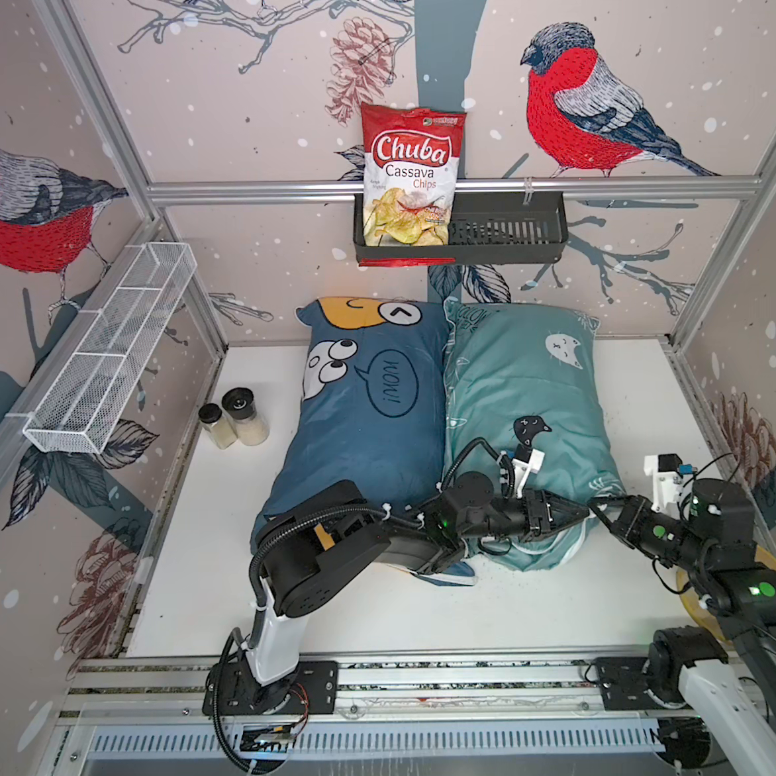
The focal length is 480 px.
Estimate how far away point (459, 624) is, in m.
0.823
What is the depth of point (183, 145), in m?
0.899
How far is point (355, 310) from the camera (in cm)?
110.3
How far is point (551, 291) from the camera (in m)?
1.184
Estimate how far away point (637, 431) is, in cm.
106.8
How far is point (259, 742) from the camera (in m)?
0.715
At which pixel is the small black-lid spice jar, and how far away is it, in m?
(210, 413), 0.978 m
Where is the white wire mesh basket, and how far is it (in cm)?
(75, 411), 71.0 cm
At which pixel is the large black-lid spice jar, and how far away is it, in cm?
(238, 403), 97.1 cm
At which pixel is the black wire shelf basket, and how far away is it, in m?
(403, 217), 0.890 m
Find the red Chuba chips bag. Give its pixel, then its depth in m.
(410, 156), 0.842 m
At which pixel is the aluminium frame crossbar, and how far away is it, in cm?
(160, 189), 94.9 cm
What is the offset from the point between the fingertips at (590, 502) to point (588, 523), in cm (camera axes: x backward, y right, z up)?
-0.4, -0.1, -3.4
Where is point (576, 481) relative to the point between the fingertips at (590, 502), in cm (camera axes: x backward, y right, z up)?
-9.0, 0.6, 1.6
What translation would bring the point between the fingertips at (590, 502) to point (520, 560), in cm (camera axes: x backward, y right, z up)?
-7.7, -9.4, -12.0
